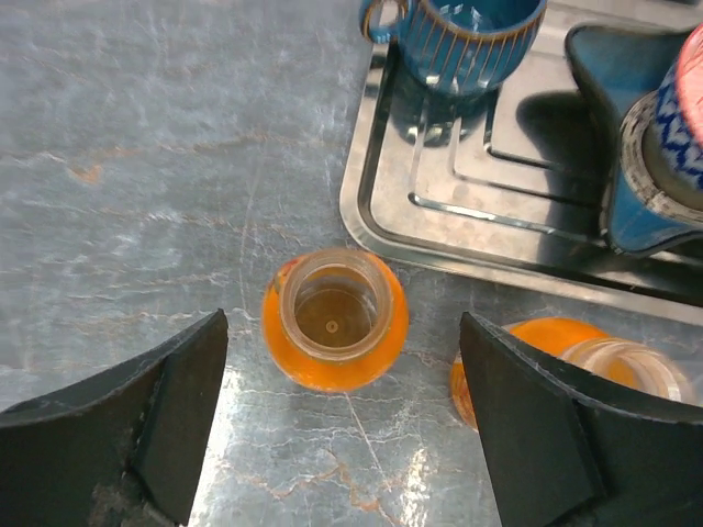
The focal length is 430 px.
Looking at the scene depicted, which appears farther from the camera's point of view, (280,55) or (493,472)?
(280,55)

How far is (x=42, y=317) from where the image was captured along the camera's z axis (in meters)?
0.245

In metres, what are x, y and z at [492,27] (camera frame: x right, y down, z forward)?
(0.091, -0.150, 0.271)

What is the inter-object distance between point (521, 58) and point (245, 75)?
0.577 ft

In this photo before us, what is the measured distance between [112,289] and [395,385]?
17.5cm

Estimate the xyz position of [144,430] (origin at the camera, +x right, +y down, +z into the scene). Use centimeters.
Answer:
(-4.3, 3.5, 8.9)

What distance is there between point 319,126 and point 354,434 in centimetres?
19.1

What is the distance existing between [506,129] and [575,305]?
123 millimetres

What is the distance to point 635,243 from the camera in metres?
0.233

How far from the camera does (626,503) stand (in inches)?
2.52

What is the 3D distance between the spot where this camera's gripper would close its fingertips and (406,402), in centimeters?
11.6

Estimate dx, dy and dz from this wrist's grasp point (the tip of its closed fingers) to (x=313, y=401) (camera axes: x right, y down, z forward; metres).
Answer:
(-0.018, 0.056, 0.093)

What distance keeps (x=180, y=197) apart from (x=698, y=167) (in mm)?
292

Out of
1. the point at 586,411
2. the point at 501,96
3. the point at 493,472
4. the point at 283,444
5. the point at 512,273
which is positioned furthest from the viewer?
the point at 501,96

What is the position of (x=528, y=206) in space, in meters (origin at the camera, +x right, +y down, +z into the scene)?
(0.115, -0.037, 0.273)

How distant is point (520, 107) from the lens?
290mm

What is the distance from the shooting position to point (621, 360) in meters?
0.149

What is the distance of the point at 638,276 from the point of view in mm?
265

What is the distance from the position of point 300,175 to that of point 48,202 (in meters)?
0.155

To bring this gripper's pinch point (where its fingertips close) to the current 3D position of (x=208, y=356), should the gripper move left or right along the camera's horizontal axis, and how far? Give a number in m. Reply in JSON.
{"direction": "left", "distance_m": 0.040}

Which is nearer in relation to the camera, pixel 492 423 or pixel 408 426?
pixel 492 423

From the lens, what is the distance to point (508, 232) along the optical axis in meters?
0.269

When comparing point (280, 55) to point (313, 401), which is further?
point (280, 55)

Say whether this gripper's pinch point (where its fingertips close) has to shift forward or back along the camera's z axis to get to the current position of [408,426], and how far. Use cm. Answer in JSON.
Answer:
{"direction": "forward", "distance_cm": 9.2}

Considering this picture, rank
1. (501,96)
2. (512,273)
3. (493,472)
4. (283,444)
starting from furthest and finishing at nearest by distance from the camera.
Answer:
1. (501,96)
2. (512,273)
3. (283,444)
4. (493,472)

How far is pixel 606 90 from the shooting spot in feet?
0.847

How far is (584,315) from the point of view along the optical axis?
0.852 feet
